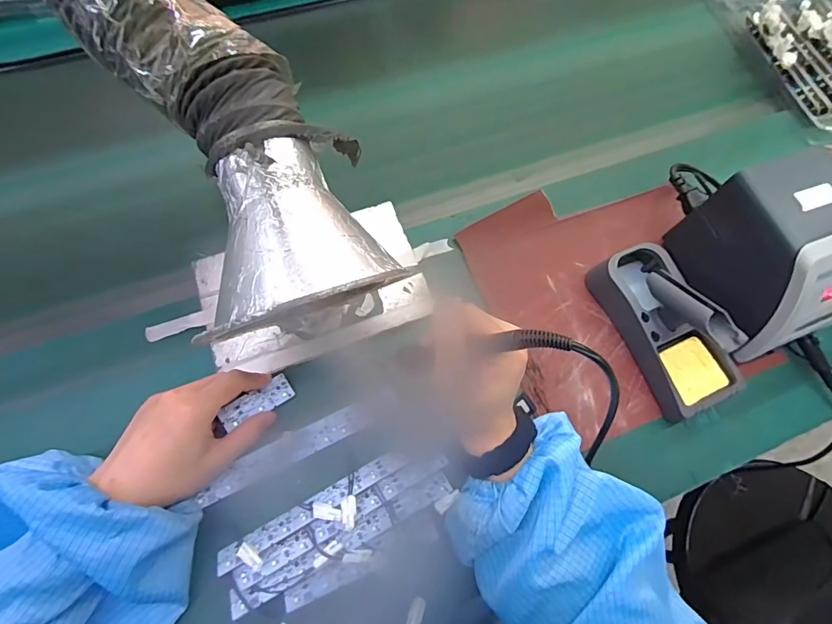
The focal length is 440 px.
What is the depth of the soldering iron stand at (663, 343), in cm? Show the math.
Edges: (625, 250), (715, 404)
Real size ≈ 17.0 cm
Apparent size = √((715 − 625)² + (404 − 250)²) = 178 px
Depth = focal length × real size ÷ apparent size = 440 × 17.0 ÷ 178 = 42.0 cm
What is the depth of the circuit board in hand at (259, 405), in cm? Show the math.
Edges: (216, 427), (290, 385)
Real size ≈ 7.8 cm
Apparent size = √((290 − 216)² + (427 − 385)²) = 85 px
Depth = focal length × real size ÷ apparent size = 440 × 7.8 ÷ 85 = 40.4 cm
